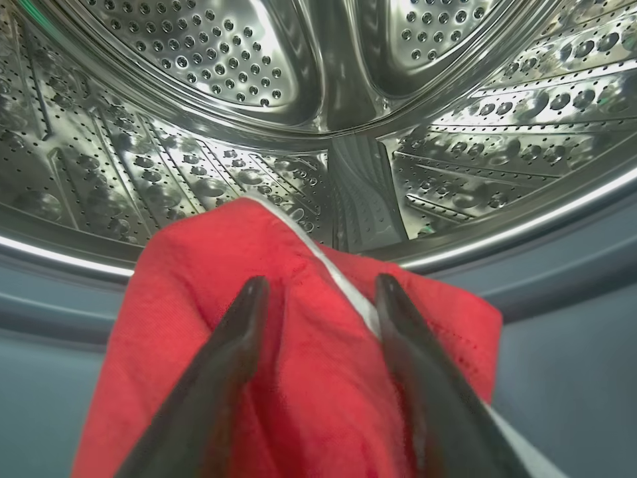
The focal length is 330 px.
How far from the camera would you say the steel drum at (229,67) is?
Its depth is about 11.9 inches.
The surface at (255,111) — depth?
I'd say 12.9 inches.
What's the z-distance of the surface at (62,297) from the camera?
Roughly 4.6 inches.
